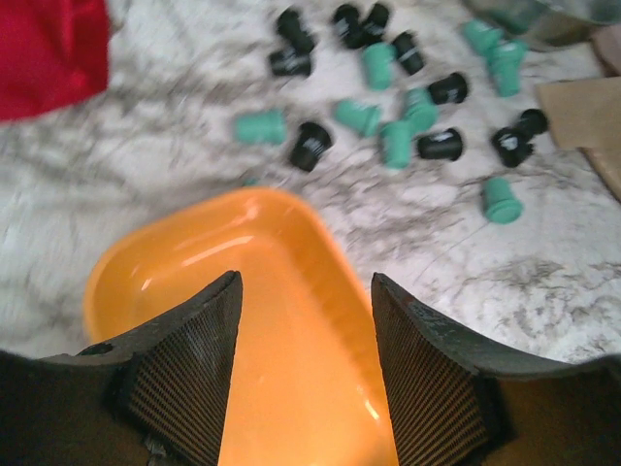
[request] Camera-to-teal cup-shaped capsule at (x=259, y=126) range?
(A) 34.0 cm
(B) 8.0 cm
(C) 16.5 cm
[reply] (A)
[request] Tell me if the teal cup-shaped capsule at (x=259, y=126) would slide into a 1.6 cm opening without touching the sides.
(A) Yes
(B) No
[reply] (B)
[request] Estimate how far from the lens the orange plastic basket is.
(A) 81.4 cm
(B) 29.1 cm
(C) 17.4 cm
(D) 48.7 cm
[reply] (B)
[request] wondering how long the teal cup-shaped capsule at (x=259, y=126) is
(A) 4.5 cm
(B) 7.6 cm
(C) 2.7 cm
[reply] (A)
